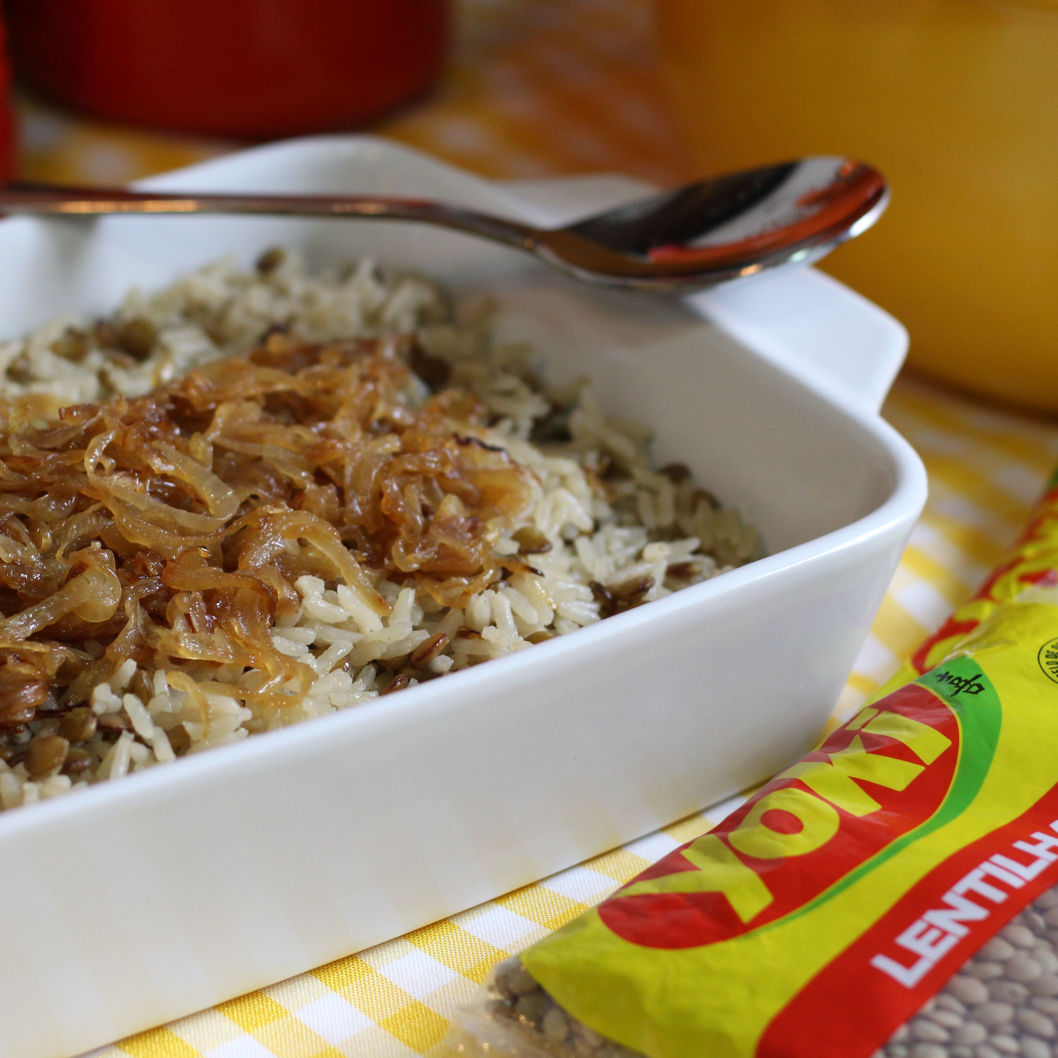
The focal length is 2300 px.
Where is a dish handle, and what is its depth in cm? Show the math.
Location: (762, 302)
Opposite edges: (500, 184), (896, 376)
Apparent size = sqrt((896 - 500)**2 + (376 - 184)**2) = 440 px
True size ~ 8.1 cm
Depth = focal length * true size / apparent size = 2300 * 8.1 / 440 = 42.3 cm
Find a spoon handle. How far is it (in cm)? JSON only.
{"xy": [130, 200], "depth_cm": 44.9}
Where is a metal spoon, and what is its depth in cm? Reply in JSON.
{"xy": [583, 251], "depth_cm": 43.6}
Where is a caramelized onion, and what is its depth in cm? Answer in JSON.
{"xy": [73, 558], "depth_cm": 36.4}
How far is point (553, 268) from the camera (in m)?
0.45
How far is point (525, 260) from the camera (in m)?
0.45
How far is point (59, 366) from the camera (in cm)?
43.1
